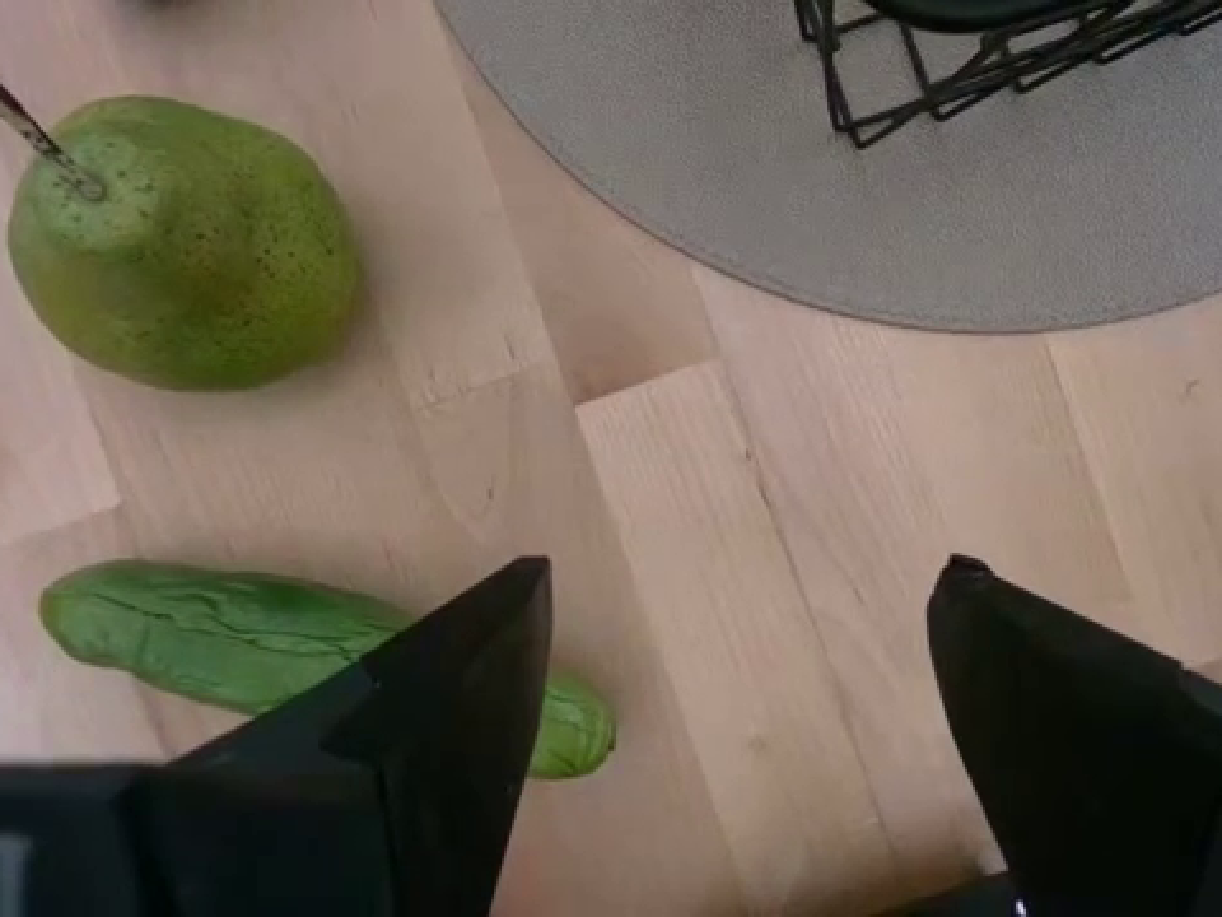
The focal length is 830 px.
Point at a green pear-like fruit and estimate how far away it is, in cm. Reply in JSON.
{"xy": [176, 235], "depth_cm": 17.3}
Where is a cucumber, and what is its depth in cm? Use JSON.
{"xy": [296, 661], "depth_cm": 20.7}
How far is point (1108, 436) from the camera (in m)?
0.25
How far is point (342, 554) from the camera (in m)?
0.25
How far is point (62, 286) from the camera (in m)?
0.18
